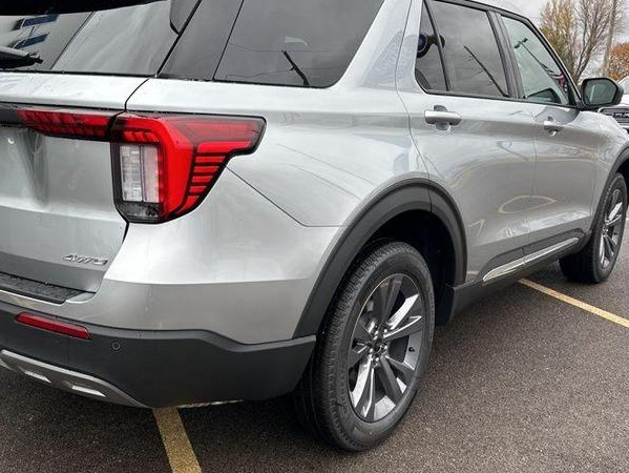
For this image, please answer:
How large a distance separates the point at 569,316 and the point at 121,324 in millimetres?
3505

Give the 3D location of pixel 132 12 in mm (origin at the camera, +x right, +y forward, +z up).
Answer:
(-566, 2043, 697)

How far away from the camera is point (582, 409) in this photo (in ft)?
10.6

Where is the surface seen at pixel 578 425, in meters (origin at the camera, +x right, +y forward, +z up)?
(1.16, 3.08, -0.84)

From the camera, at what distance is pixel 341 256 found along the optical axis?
2.26m

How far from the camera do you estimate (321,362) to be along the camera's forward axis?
7.73 feet

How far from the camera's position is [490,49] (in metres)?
3.50

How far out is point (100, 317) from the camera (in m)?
1.84

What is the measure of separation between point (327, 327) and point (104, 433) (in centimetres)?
114

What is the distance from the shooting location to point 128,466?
2539 mm

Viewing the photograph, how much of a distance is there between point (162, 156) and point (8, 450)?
1.57m

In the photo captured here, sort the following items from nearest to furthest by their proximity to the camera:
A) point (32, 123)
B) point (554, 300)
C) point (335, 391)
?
point (32, 123)
point (335, 391)
point (554, 300)

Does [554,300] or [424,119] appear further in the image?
[554,300]

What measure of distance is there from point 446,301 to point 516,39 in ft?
5.40

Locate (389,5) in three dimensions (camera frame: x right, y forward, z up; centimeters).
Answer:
(29, 268, 91)

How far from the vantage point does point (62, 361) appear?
75.5 inches

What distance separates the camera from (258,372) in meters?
2.08

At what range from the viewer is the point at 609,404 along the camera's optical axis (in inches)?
130

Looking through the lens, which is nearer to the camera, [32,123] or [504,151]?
[32,123]

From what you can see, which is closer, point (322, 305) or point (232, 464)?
point (322, 305)

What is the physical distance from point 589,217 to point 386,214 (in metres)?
2.67

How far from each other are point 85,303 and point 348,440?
4.00 ft

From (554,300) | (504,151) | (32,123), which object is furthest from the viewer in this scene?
(554,300)
